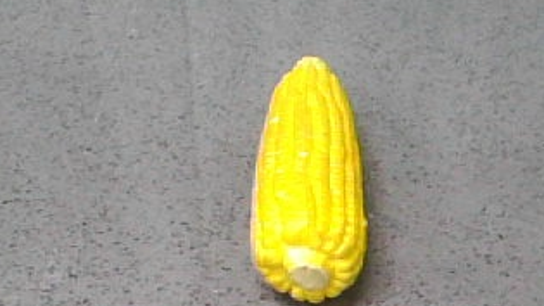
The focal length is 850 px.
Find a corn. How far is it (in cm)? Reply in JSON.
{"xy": [308, 229], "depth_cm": 35.3}
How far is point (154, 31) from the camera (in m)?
0.564
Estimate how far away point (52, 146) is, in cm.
46.9
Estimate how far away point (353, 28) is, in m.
0.569
